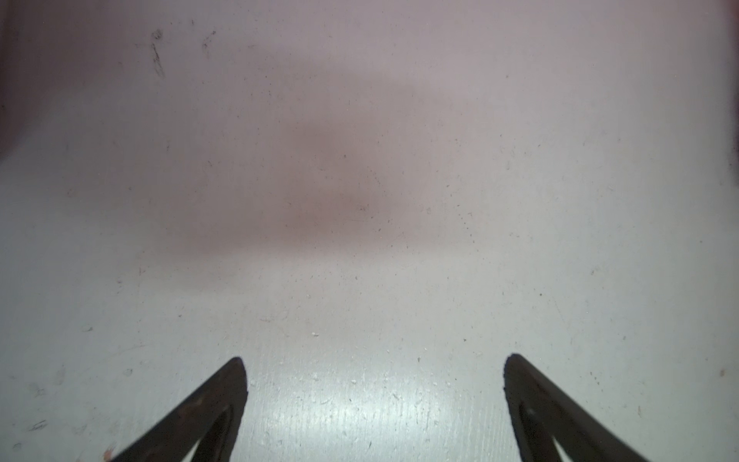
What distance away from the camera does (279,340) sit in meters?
0.15

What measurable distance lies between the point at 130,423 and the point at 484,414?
0.708 feet

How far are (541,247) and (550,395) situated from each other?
0.499 feet

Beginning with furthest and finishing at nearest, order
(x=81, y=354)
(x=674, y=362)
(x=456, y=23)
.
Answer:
(x=674, y=362)
(x=456, y=23)
(x=81, y=354)

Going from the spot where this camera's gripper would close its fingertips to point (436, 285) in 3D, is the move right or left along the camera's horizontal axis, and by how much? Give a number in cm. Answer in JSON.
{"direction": "right", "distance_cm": 4.6}

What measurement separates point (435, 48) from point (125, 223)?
214 millimetres

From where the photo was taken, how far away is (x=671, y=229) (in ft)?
0.76

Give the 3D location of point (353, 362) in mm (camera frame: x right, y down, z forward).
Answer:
(-11, 80, 164)

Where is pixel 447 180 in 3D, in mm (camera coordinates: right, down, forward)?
(54, -31, 181)

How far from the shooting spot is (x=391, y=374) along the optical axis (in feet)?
0.56

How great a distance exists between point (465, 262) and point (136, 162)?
0.20 m

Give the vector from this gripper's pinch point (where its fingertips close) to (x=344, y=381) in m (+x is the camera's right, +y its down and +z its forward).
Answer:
(-0.015, 0.040, 0.068)

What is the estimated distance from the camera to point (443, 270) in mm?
179

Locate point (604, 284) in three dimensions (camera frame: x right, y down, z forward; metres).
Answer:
(0.193, 0.044, 0.213)

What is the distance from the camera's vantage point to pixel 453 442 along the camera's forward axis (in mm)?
179

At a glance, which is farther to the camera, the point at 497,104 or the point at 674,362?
the point at 674,362

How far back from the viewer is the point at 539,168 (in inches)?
7.85

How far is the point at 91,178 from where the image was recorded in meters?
0.13

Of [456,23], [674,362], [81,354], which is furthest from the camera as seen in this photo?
[674,362]

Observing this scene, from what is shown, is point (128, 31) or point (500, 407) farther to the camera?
point (500, 407)

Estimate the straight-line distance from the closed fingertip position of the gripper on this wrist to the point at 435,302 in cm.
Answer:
9.5

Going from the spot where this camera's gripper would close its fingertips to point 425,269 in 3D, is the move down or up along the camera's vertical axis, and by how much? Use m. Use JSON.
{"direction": "up", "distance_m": 0.024}

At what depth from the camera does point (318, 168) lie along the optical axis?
16.0 centimetres

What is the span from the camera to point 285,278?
15.5 cm

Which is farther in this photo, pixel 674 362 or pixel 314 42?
pixel 674 362

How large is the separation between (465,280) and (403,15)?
6.88 inches

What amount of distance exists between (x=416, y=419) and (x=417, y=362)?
0.04 metres
